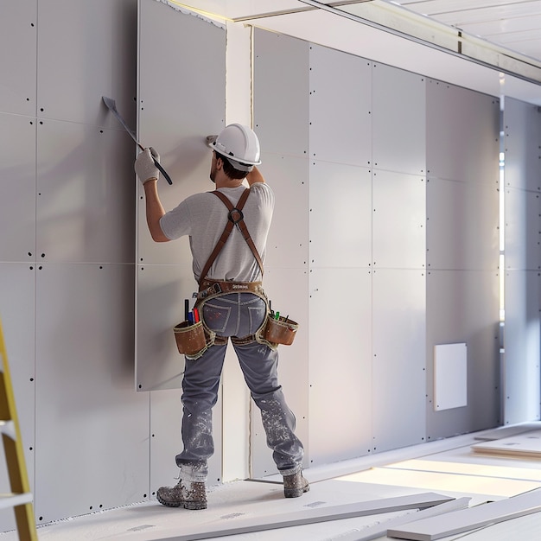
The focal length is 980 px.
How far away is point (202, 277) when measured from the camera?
4.19 meters

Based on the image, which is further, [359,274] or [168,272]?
[359,274]

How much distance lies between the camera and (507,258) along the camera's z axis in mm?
7020

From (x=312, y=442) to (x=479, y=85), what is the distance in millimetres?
2821

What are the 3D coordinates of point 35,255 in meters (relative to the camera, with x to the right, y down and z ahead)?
(-0.92, -0.06, 3.82)

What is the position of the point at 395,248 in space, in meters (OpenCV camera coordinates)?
(0.77, -0.14, 6.04)

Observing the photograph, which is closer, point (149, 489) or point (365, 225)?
point (149, 489)

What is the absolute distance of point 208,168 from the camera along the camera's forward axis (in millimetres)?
4578

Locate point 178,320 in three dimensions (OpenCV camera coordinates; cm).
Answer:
(-41, 22, 437)

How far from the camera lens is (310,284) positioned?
17.5 feet

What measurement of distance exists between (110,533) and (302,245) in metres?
2.08

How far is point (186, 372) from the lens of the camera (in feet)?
13.8

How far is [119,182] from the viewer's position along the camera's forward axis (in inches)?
165

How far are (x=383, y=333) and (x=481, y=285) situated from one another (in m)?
1.28

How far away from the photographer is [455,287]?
659 cm

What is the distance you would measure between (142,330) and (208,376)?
0.35 metres

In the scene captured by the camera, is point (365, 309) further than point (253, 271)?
Yes

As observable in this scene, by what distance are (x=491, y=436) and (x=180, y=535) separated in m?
3.31

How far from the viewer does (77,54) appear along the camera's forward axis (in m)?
3.98

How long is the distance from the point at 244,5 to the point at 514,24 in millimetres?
1680

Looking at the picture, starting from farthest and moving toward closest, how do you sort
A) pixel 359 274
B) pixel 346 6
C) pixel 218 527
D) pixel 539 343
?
pixel 539 343 > pixel 359 274 > pixel 346 6 > pixel 218 527

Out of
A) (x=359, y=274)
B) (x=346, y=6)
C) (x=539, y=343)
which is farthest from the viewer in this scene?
(x=539, y=343)

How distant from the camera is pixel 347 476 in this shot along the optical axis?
198 inches
